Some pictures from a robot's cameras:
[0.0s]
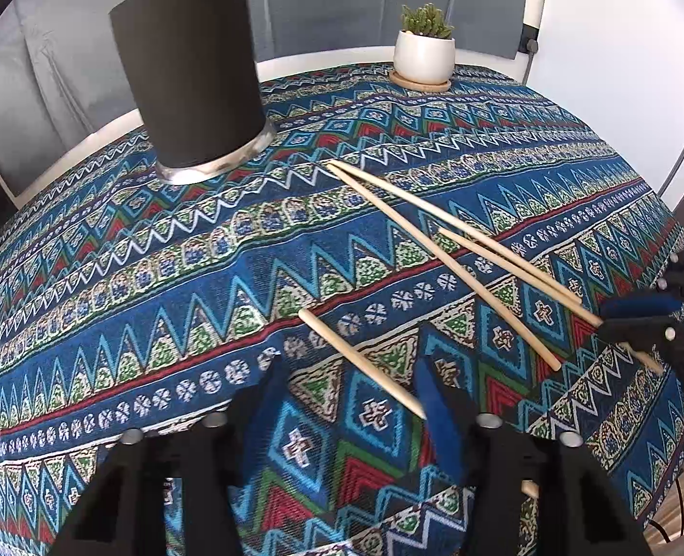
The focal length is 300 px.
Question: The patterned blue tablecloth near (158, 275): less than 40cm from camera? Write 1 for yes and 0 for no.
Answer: 1

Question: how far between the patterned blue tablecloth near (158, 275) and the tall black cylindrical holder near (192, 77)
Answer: 13.4cm

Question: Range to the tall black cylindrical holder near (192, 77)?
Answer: 14.9cm

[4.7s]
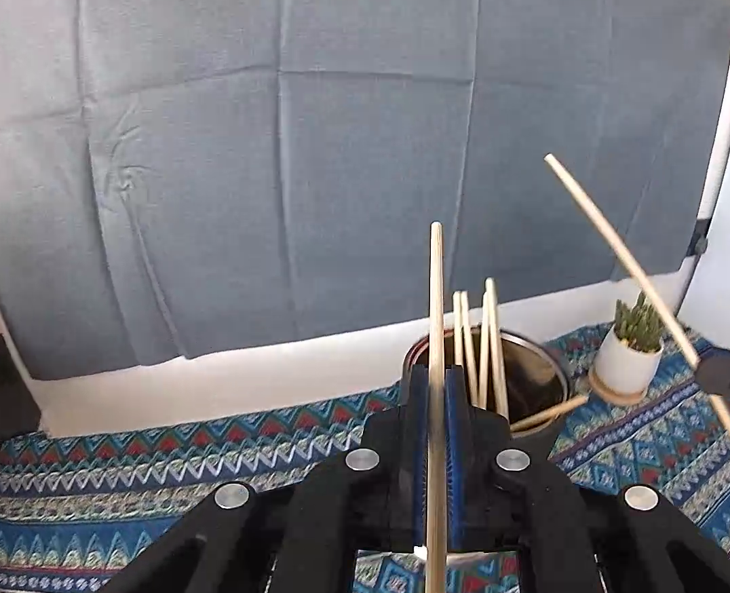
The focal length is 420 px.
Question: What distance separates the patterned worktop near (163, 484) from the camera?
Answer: 33.0cm

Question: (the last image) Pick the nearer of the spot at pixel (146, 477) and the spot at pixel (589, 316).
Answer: the spot at pixel (146, 477)

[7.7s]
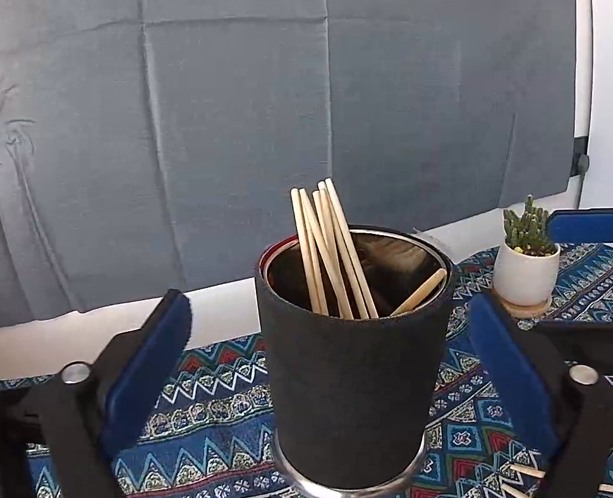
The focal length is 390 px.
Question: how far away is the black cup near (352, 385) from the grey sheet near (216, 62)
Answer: 33.6cm

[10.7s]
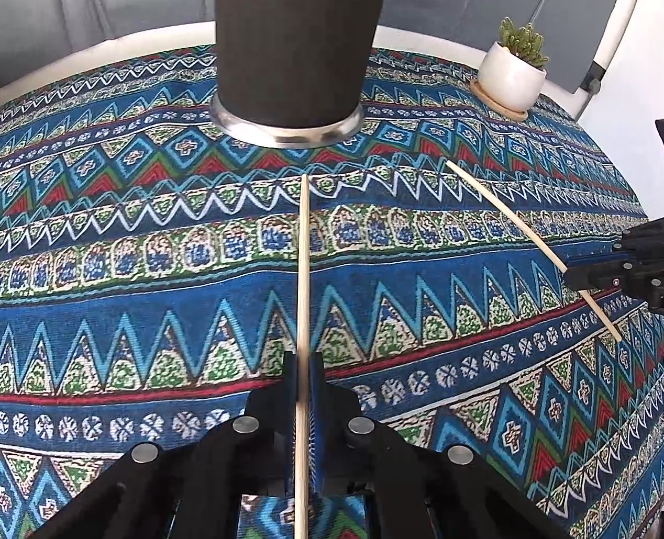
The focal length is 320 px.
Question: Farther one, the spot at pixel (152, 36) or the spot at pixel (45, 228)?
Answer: the spot at pixel (152, 36)

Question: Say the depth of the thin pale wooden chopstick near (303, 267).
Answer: 14.3cm

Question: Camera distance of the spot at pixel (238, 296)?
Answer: 13.9cm

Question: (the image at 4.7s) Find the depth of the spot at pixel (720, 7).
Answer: 40.2cm

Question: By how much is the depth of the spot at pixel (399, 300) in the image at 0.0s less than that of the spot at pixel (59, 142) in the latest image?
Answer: 3.0cm

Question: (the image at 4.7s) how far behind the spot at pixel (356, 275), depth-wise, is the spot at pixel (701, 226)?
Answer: 18.8cm

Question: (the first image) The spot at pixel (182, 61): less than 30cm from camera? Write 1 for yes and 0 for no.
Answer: 1

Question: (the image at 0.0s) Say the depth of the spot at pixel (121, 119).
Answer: 34.3cm

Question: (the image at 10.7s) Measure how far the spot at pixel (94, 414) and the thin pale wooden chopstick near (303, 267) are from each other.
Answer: 11.5cm

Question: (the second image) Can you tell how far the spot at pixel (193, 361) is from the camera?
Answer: 47.8cm

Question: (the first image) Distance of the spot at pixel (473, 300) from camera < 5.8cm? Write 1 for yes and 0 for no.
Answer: 0

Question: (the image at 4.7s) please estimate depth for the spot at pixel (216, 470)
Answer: 35.2cm

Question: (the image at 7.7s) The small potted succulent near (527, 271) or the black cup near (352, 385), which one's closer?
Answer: the black cup

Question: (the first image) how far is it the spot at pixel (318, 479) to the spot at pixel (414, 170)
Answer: 20.3cm

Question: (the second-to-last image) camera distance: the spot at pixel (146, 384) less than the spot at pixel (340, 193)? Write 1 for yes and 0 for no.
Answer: 1

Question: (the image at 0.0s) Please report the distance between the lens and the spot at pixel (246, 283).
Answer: 15.2cm

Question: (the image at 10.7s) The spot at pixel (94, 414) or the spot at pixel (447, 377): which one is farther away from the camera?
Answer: the spot at pixel (447, 377)

